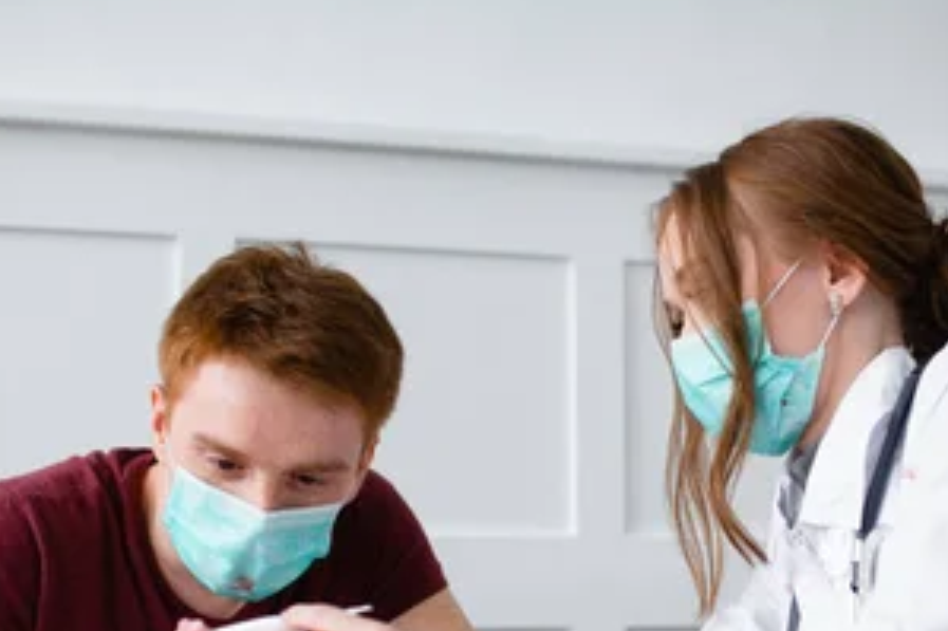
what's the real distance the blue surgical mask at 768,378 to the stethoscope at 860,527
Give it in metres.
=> About 0.150 m.
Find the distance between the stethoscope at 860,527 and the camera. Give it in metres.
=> About 1.646 m.
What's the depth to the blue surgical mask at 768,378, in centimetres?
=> About 174.0 cm.
